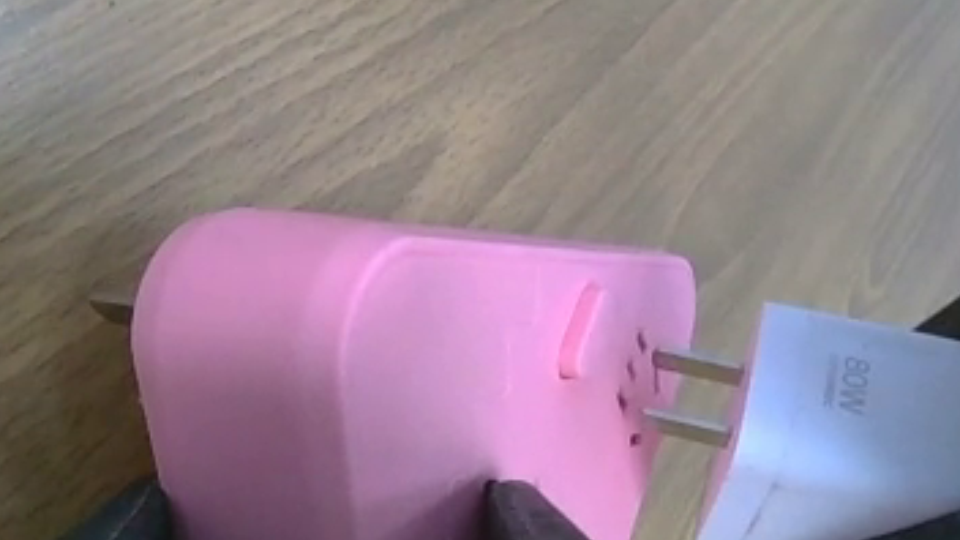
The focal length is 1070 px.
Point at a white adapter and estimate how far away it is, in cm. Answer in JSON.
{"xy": [868, 432], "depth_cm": 16.5}
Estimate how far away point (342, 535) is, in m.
0.122
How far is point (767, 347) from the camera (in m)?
0.173
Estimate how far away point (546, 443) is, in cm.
16.3
